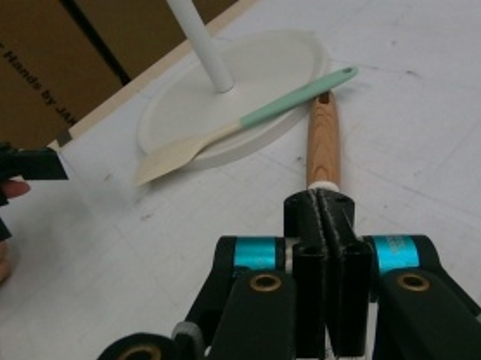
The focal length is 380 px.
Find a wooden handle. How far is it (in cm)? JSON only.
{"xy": [324, 144], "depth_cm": 26.0}
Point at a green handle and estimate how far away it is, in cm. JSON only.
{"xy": [314, 89], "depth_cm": 30.2}
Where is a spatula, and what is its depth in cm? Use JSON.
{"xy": [175, 153], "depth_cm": 32.4}
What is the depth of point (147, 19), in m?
1.766
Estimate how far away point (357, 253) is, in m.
0.078
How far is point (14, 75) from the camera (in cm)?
157.0
